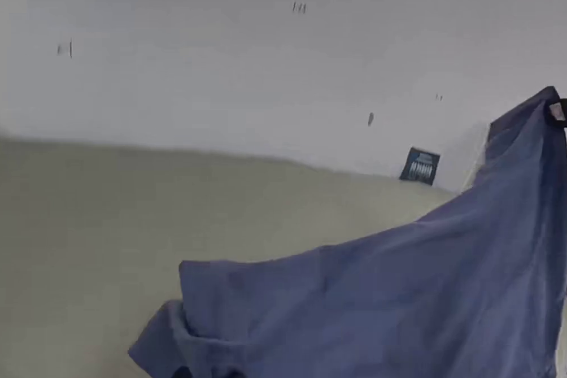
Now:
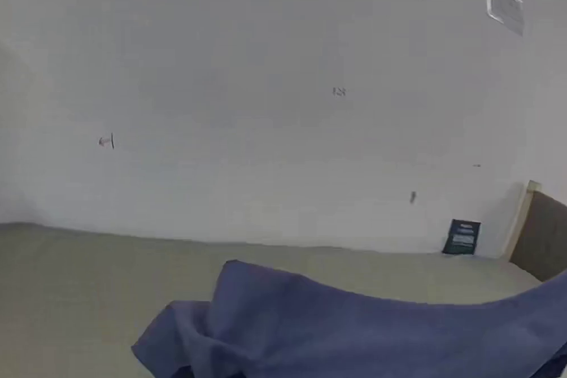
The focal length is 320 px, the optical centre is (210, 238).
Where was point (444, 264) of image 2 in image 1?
[398, 188]
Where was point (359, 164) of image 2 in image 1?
[317, 81]
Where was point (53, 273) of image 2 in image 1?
[8, 173]
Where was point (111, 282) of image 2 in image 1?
[62, 179]
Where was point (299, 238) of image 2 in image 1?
[252, 148]
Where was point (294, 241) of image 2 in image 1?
[248, 151]
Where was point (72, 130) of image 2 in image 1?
[31, 39]
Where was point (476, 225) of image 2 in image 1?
[436, 157]
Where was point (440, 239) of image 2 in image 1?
[398, 166]
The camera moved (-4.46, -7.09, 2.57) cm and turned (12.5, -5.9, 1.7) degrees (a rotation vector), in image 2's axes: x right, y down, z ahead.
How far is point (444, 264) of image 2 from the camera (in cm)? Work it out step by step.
In image 1: (398, 188)
Lens distortion: too large to triangulate
Estimated depth: about 89.8 cm
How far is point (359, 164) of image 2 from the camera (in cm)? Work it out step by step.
In image 1: (317, 81)
Lens distortion: too large to triangulate
Estimated depth: about 88.6 cm
